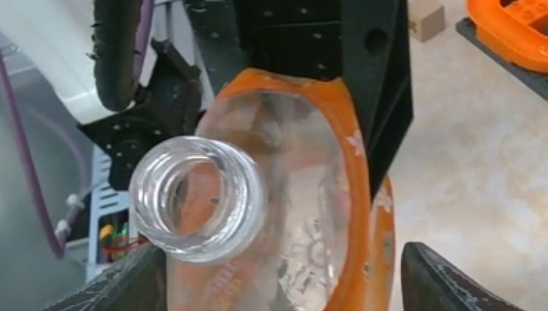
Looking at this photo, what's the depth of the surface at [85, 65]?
About 0.380 m from the camera.
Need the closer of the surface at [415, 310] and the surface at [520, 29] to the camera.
Closer: the surface at [415, 310]
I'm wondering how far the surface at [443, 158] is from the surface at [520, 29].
They're about 0.145 m apart.
